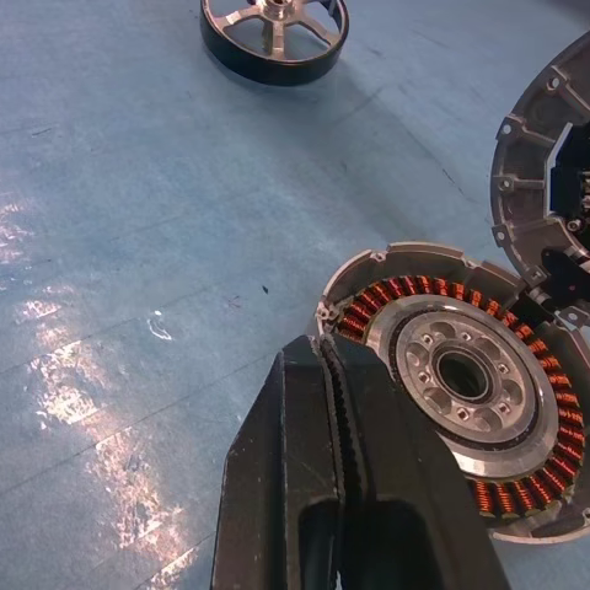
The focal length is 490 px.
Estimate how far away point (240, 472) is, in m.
0.065
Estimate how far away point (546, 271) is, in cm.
15.9
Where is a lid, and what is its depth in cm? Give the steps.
Pixel: (578, 154)
Edge pixels: (575, 41), (575, 325)
Size in the image = 325 - 41 = 284 px
True size ≈ 8.5 cm
Depth = focal length * true size / size in the image = 490 * 8.5 / 284 = 14.7 cm
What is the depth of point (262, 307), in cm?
17.6
